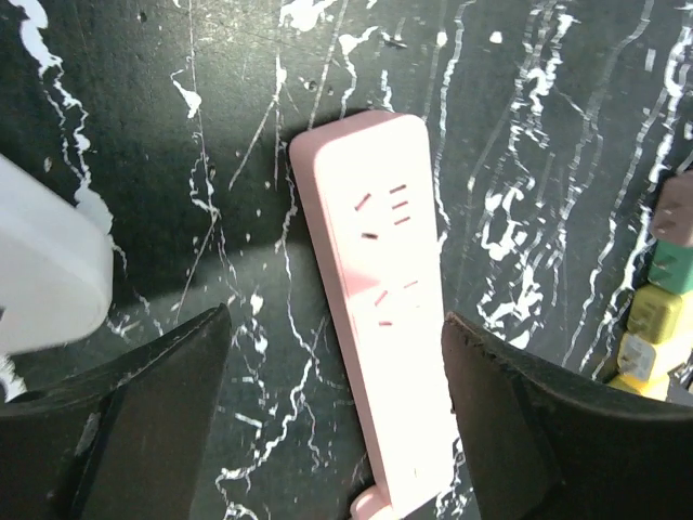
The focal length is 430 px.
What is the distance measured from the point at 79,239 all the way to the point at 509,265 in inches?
8.08

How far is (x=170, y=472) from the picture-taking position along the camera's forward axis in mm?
99

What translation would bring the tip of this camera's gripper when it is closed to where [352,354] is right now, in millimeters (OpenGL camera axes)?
(8, -20, -33)

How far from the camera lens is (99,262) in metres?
0.123

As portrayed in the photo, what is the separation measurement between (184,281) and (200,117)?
0.061 m

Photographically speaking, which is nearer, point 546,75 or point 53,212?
point 53,212

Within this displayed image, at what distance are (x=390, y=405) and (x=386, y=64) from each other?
0.484 ft

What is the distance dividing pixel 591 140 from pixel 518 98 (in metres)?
0.061

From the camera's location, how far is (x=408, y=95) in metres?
0.166

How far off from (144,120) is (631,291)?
1.087 feet

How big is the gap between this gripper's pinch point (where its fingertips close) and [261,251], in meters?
0.042

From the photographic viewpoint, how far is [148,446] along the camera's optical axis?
8.8 cm

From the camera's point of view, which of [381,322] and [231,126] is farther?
[381,322]

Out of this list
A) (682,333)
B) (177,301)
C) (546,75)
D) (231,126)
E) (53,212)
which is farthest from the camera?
(682,333)

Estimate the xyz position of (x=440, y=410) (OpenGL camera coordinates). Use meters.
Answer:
(0.053, -0.076, -0.220)

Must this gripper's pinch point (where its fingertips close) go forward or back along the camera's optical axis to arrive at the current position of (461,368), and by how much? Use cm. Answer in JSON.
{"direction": "back", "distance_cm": 2.4}

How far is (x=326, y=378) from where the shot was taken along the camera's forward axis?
0.708 ft

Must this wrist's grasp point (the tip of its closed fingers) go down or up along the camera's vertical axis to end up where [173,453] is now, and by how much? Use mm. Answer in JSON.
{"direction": "down", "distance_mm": 27}

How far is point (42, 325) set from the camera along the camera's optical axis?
0.381ft

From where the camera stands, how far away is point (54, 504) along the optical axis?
63 mm

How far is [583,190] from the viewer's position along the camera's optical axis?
23.4 cm

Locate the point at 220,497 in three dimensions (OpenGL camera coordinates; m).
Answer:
(-0.062, -0.124, -0.222)

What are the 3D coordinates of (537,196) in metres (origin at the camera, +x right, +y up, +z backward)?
(0.104, 0.035, -0.221)

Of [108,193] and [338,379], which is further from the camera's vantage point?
[338,379]

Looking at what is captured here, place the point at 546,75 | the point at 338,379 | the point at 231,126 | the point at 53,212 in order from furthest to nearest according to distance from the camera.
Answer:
the point at 338,379 → the point at 546,75 → the point at 231,126 → the point at 53,212

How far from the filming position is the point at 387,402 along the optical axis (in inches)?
7.77

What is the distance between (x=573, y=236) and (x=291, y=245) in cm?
17.5
